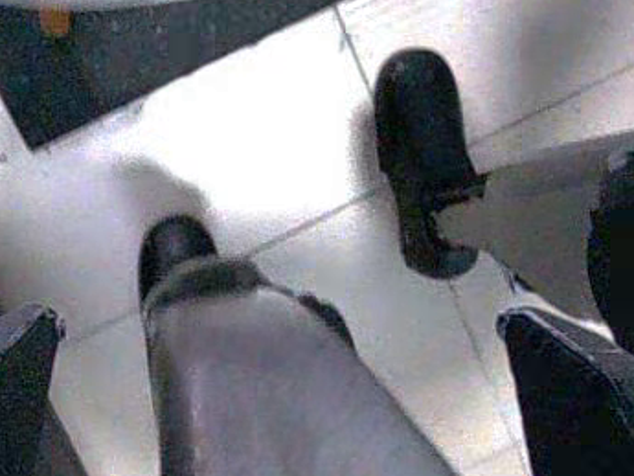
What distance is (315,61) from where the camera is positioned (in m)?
0.642

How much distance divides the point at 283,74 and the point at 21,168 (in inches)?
9.22

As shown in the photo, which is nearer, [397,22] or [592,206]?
[592,206]

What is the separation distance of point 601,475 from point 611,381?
0.011 meters

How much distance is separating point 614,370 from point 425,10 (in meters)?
0.606

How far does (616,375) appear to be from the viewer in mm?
89

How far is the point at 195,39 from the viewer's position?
1.959 ft

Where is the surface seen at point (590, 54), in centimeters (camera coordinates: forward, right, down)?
(70.4, 24.4, -16.6)

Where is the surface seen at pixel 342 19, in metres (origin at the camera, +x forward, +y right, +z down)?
(0.633, 0.020, -0.183)

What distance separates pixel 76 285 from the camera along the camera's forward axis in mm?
633

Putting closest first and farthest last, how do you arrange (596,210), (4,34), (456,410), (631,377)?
(631,377), (596,210), (4,34), (456,410)

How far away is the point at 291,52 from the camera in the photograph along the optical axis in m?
0.632

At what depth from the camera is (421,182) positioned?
62.6cm

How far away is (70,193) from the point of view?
2.021 feet

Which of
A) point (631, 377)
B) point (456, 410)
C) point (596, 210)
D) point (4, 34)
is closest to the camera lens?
point (631, 377)

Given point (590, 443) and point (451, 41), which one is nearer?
point (590, 443)

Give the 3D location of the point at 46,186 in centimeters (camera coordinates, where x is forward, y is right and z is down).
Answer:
(61.0, -22.7, -4.3)

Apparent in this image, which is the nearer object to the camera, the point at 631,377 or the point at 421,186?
the point at 631,377

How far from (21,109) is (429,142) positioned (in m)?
0.330

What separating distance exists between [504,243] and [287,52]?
26.3 cm

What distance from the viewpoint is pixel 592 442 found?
0.297 ft

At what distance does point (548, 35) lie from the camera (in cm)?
68.7

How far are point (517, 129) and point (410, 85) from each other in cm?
13.0
